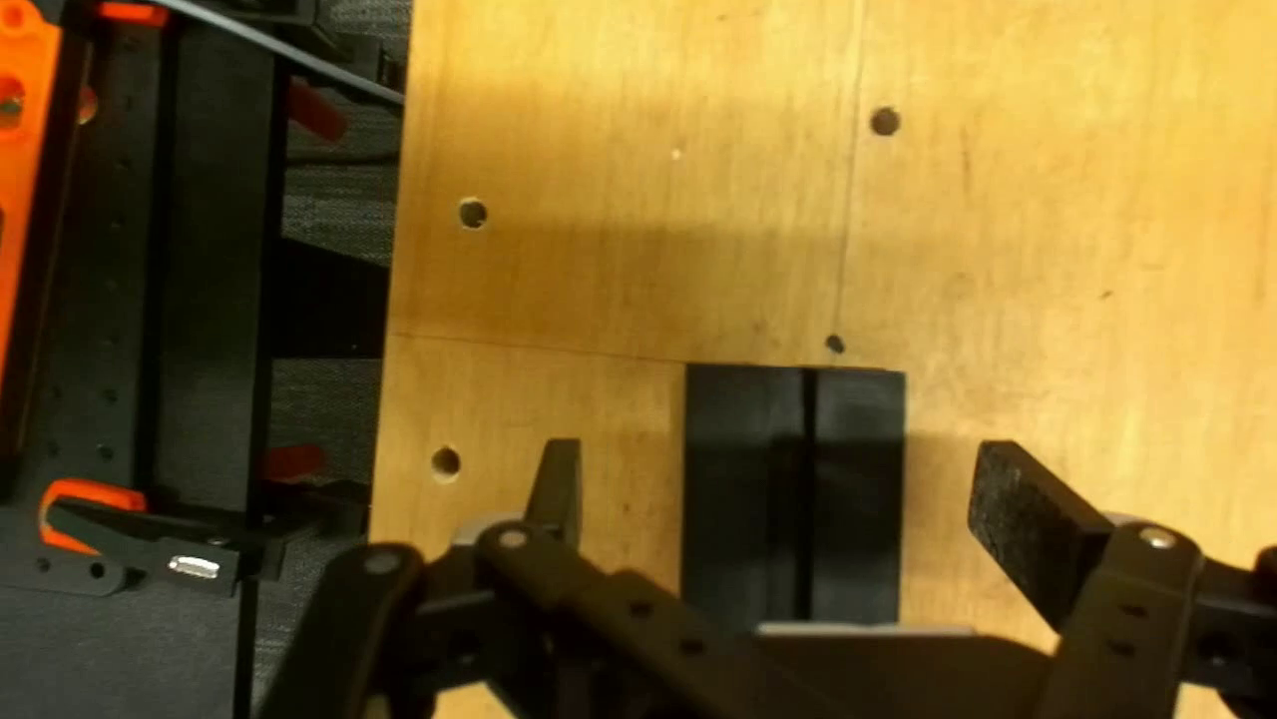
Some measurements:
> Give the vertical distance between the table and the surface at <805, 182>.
0.0 centimetres.
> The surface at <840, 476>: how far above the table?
1.5 centimetres.
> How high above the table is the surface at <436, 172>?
0.0 centimetres.
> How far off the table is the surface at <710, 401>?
1.5 centimetres.
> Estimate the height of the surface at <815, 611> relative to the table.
1.6 centimetres.
